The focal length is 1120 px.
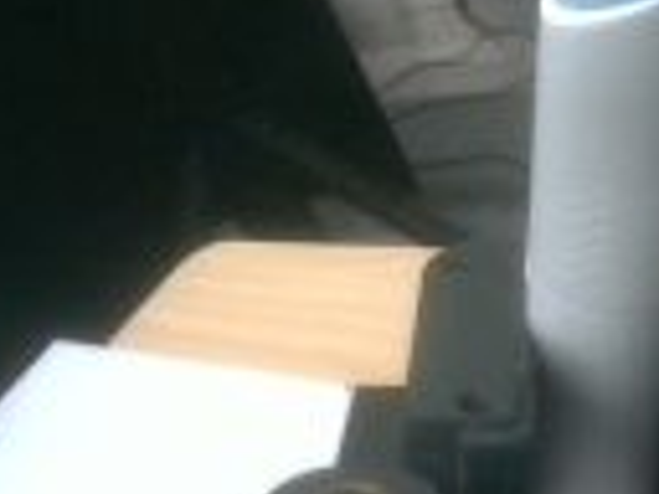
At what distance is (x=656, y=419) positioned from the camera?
8.5 cm

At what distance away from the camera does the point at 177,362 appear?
50.6 cm

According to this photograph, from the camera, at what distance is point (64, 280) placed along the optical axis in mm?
1372

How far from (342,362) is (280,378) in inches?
1.35

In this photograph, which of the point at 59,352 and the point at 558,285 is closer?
the point at 558,285

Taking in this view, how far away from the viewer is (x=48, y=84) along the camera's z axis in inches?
53.74

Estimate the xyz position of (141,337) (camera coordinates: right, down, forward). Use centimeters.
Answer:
(-9.1, 4.5, 57.6)

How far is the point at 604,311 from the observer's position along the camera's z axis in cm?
8.0

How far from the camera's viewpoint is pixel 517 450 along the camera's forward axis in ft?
0.241

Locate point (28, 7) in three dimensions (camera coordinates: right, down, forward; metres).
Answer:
(-0.341, -0.277, 1.354)

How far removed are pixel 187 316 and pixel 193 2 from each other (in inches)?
38.29

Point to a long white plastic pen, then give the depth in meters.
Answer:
(630, 326), 0.080 meters

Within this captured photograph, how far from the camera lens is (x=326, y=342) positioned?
500 mm

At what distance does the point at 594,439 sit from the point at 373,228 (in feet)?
5.042

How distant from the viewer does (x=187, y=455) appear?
45.1 centimetres

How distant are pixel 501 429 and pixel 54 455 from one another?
0.446m
